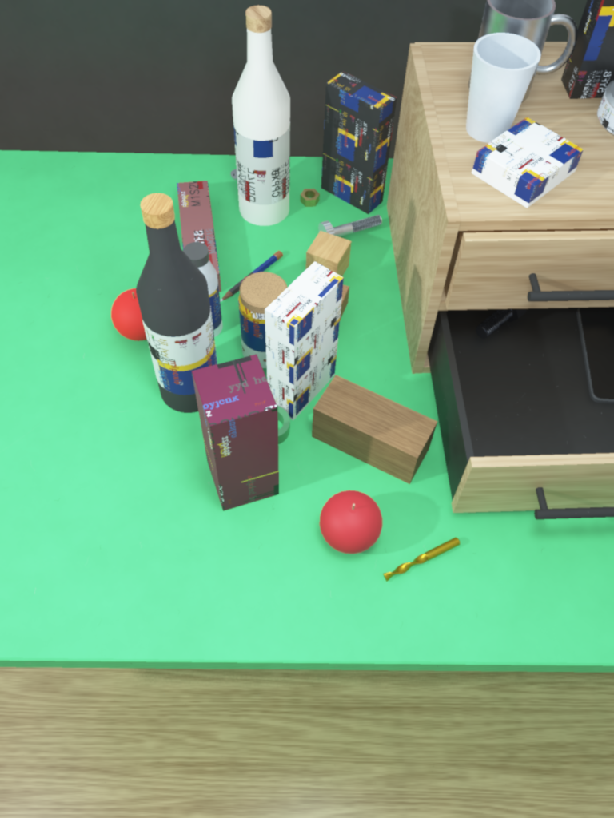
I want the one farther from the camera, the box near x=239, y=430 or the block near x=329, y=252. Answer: The block.
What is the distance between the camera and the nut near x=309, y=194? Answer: 115.9 cm.
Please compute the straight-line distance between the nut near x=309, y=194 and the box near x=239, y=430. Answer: 55.2 cm.
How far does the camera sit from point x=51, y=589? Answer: 81.2 cm.
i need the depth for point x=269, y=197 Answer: 108.4 cm.
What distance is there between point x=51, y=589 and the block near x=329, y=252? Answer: 55.5 cm.
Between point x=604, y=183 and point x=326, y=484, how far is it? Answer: 44.9 cm.
